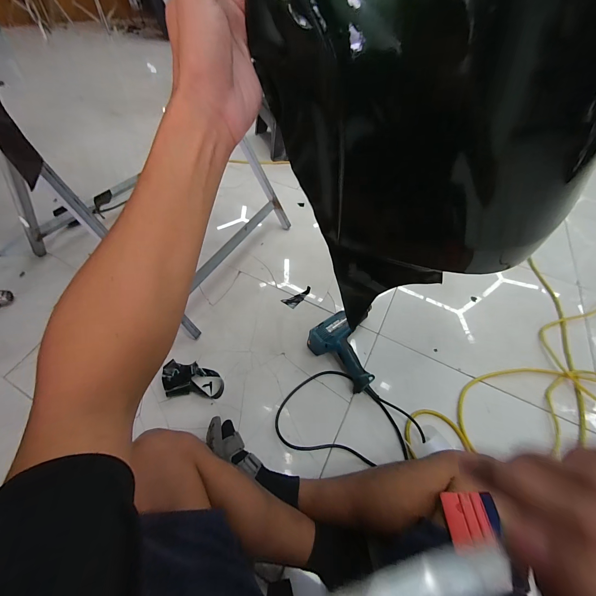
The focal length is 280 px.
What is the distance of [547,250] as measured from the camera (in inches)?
45.73

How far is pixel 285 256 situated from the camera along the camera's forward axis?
995 millimetres

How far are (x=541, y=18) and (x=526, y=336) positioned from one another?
2.985ft

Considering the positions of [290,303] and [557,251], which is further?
[557,251]

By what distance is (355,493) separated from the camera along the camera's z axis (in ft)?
1.631

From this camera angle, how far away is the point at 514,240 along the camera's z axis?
1.121 ft

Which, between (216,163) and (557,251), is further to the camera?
(557,251)

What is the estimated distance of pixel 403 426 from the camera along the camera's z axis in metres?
0.659

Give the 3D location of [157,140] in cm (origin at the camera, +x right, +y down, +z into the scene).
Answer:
(-9.7, -10.8, 19.0)

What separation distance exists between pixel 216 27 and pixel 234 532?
0.550 metres

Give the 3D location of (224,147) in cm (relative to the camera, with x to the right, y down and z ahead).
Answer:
(-5.7, -11.6, 21.3)

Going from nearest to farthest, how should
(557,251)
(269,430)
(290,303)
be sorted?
(269,430) → (290,303) → (557,251)

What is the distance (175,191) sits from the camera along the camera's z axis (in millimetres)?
192

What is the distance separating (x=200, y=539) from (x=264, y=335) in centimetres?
48.6

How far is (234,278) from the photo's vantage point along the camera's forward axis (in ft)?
3.094

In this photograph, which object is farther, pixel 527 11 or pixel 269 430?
pixel 269 430

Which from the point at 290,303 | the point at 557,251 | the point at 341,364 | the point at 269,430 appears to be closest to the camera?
the point at 269,430

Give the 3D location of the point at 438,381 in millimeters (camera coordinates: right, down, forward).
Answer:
(387, 229, 759)

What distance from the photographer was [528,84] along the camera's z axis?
24.8cm

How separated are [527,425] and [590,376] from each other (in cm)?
33.3

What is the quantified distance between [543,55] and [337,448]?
685 millimetres

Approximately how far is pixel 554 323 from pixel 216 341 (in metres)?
1.081

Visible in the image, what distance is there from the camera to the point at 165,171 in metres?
0.189
